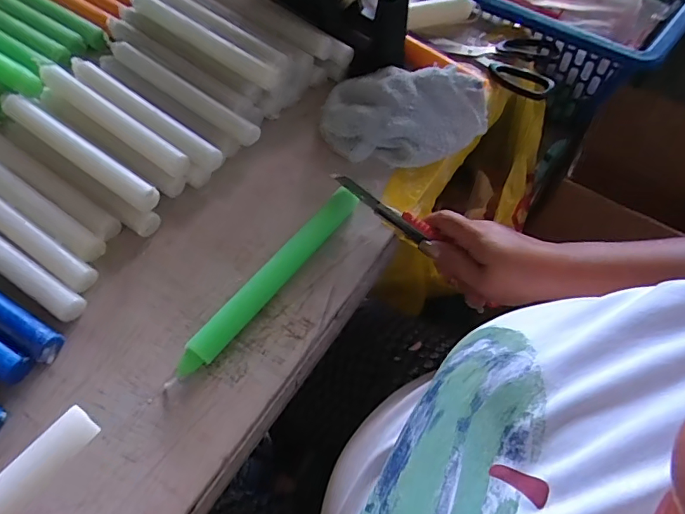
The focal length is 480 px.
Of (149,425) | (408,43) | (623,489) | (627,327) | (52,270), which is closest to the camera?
(623,489)

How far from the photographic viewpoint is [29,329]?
361mm

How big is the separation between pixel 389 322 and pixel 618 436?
355 mm

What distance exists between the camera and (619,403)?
21.5 centimetres

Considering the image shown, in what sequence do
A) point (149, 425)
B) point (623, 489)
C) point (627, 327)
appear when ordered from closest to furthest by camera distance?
point (623, 489) < point (627, 327) < point (149, 425)

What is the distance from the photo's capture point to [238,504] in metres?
0.514

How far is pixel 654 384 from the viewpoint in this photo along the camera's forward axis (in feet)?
0.695

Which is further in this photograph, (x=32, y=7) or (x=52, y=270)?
(x=32, y=7)

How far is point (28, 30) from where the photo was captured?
531mm

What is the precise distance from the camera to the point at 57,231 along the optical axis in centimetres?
40.7

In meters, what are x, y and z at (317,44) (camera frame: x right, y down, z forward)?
(-0.027, -0.231, 0.514)

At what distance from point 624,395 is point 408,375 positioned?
0.291m

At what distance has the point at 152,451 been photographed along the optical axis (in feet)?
1.126

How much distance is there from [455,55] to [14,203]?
483mm

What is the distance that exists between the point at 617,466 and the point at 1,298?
1.377ft

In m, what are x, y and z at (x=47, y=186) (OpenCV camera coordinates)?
(-0.262, -0.063, 0.430)

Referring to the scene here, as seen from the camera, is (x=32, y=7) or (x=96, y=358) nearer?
(x=96, y=358)

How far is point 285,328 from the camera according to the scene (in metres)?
0.391

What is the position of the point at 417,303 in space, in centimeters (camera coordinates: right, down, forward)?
(10.3, 6.4, 65.7)

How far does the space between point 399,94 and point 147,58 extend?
26.6 cm

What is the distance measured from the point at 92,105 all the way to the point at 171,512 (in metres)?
0.368

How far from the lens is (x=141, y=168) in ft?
1.441

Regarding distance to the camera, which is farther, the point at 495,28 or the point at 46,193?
the point at 495,28
